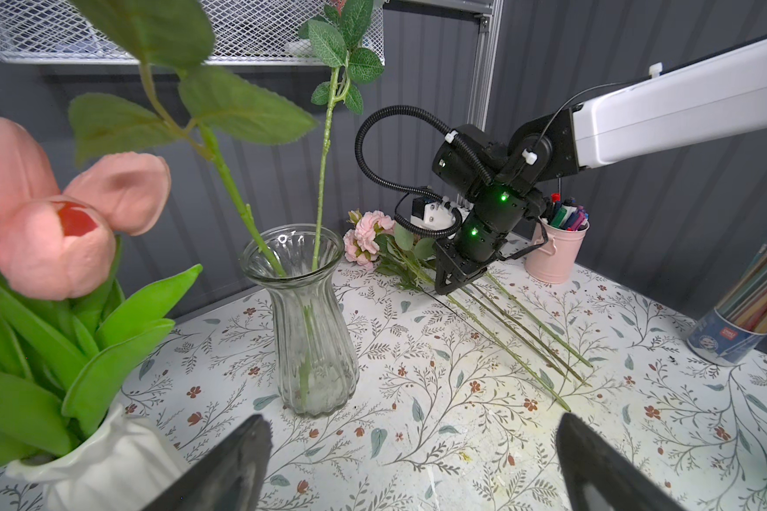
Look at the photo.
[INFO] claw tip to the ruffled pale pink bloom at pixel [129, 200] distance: 170 mm
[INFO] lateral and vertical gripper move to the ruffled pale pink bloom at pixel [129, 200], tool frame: left: 141 mm, then up: 47 mm
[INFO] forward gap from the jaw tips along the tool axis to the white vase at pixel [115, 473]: 49 mm
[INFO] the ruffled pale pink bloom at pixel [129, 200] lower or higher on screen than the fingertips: higher
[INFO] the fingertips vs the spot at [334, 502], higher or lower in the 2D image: higher
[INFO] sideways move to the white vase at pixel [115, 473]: left: 192 mm
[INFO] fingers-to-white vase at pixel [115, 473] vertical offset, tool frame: down: 113 mm
